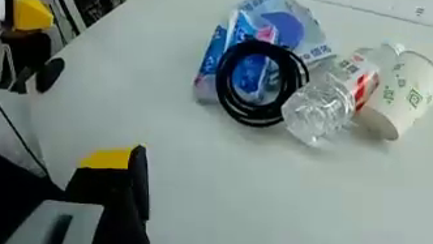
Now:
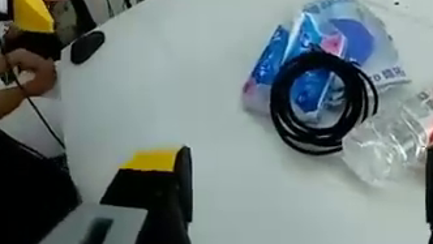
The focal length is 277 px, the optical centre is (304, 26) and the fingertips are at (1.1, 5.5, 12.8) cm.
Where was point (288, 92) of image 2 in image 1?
[231, 78]
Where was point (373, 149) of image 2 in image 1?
[307, 113]
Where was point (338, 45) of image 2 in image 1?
[270, 34]
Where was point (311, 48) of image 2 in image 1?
[245, 39]
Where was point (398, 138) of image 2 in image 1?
[327, 101]
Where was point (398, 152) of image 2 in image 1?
[329, 113]
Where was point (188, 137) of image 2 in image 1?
[150, 132]
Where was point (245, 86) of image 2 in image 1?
[195, 81]
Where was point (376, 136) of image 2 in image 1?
[308, 102]
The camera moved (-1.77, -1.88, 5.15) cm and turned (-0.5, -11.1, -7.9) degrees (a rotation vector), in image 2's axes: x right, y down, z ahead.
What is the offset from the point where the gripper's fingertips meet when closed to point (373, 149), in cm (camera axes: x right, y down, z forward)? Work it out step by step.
In image 1: (307, 113)
Lens distortion: too large to triangulate
Depth by eye ~ 23.1 cm
Right of the camera ~ 6.3 cm
Down from the camera ~ 11.3 cm
From the fingertips = (right, down, depth) - fingertips = (6.3, 11.3, 23.1) - (1.1, 5.5, 12.8) = (5.2, 5.8, 10.3) cm
Between the fingers? no
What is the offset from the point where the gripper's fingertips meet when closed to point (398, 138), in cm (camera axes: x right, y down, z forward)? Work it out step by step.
In image 1: (327, 101)
Lens distortion: too large to triangulate
Depth by eye ~ 22.6 cm
Right of the camera ~ 8.5 cm
Down from the camera ~ 10.2 cm
From the fingertips = (right, down, depth) - fingertips = (8.5, 10.2, 22.6) - (1.1, 5.5, 12.8) = (7.4, 4.7, 9.8) cm
Between the fingers? no
